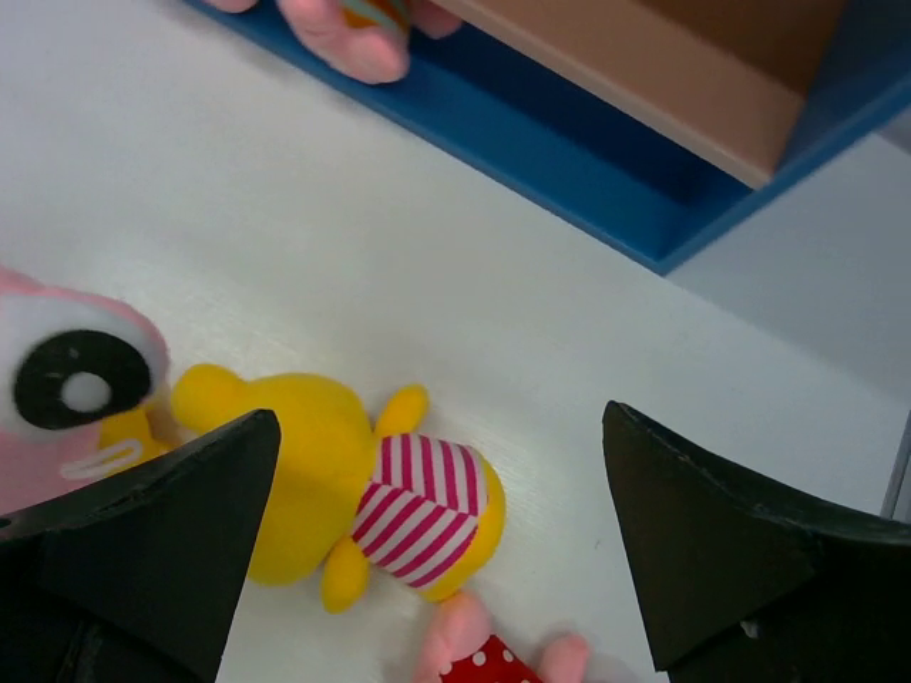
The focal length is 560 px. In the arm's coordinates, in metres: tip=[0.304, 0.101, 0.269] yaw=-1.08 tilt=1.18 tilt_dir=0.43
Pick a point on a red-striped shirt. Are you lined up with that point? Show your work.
Red-striped shirt: pixel (424, 497)
Going straight down, the gripper lands at: (407, 472)
Gap right in the image ≈ 0.009 m
Gap up in the image ≈ -0.014 m
Image right, in the arm's axes = (cos(yaw), sin(yaw)) = (cos(-1.08), sin(-1.08)) = (0.471, -0.882)
Image up, in the arm's axes = (-sin(yaw), cos(yaw)) = (0.882, 0.471)
Move = gap right · image right + gap up · image up = 0.009 · (0.471, -0.882) + (-0.014) · (0.882, 0.471) = (-0.008, -0.015) m
Target = tip + move = (0.304, 0.101) + (-0.008, -0.015) = (0.296, 0.086) m
Distance to move = √((-0.008)² + (-0.015)²) = 0.017 m
Lined up (within 0.02 m)? 0.017 < 0.02, so yes
